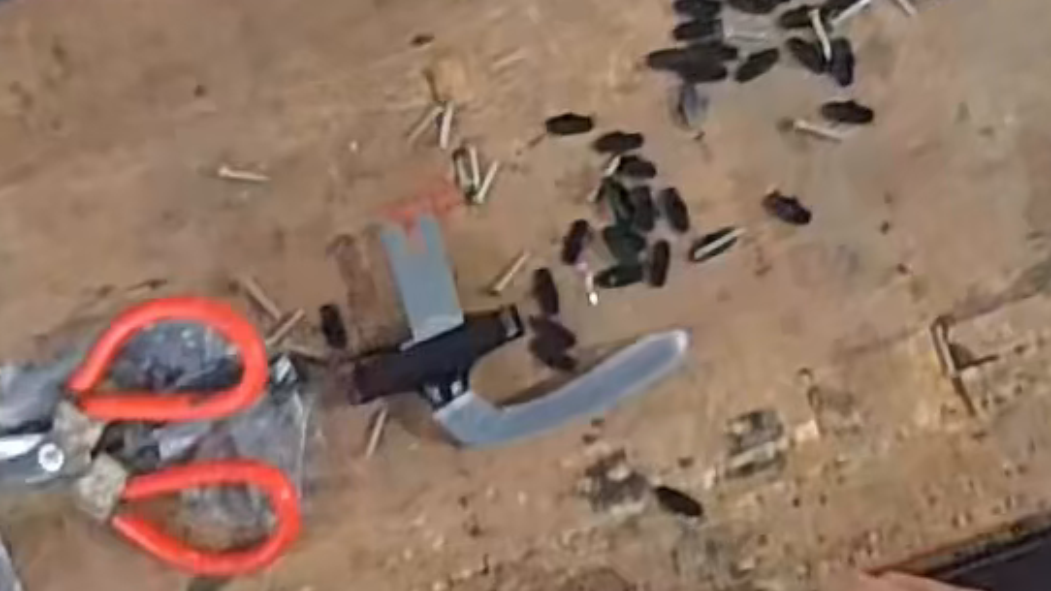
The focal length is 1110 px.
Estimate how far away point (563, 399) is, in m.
0.501
